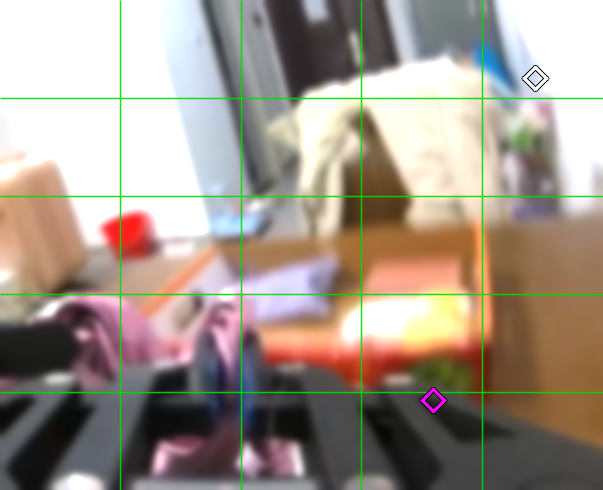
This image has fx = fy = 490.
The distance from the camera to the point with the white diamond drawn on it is 1943 millimeters.
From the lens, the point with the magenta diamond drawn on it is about 90 millimeters away.
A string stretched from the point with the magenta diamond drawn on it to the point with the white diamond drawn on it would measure 2251 millimeters.
